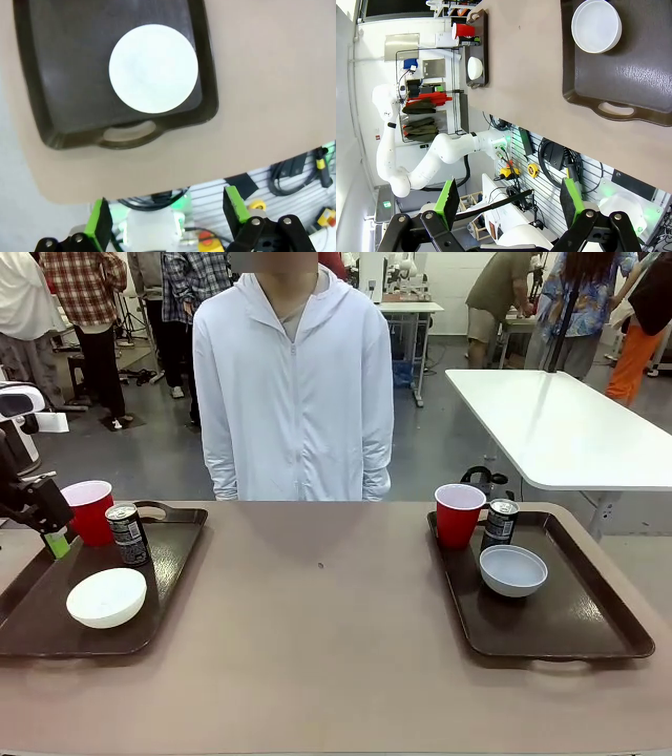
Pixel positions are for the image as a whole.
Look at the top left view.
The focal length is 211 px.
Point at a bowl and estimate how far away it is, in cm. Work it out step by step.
Pixel: (154, 69)
Endpoints: (108, 69), (198, 69)
Size in the image = 198 - 108 = 90 px
Real size ≈ 11.4 cm
Depth = focal length · real size / size in the image = 211 · 11.4 / 90 = 26.7 cm
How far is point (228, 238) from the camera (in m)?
0.626
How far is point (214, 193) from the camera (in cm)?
55.9
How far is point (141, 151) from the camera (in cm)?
35.1
